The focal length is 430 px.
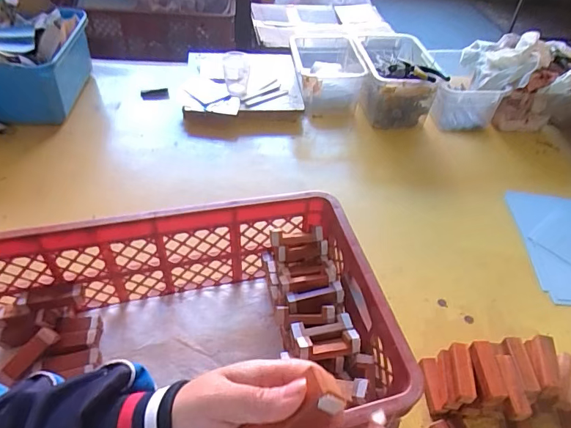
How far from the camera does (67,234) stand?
21.72 inches

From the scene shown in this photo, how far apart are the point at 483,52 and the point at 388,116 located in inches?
13.01

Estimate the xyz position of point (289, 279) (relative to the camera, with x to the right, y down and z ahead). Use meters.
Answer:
(0.007, 0.091, 0.593)

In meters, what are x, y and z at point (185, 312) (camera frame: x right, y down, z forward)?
(-0.151, 0.150, 0.659)

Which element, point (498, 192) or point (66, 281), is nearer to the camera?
point (66, 281)

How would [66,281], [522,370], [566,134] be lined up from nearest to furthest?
[522,370], [66,281], [566,134]

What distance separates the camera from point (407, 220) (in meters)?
0.833

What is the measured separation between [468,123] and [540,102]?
173 millimetres

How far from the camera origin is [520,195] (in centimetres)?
91.3

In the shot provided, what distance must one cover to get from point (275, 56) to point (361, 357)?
0.913 m

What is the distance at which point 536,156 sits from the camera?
1.011 metres

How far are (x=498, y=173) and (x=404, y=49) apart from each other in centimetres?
44.0

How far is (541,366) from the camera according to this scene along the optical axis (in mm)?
542

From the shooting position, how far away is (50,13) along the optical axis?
99.7cm

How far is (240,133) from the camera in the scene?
1.033 meters

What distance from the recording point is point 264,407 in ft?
0.808

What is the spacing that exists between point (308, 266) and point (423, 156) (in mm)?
532

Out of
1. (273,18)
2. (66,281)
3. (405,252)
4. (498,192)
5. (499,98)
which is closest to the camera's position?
(66,281)

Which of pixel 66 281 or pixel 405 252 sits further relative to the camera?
pixel 405 252

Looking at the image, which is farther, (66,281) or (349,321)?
(66,281)

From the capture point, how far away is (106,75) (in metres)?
1.124

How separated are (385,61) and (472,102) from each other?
253mm

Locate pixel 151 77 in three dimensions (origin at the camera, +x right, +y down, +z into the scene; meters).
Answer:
(-0.356, -0.365, 1.166)
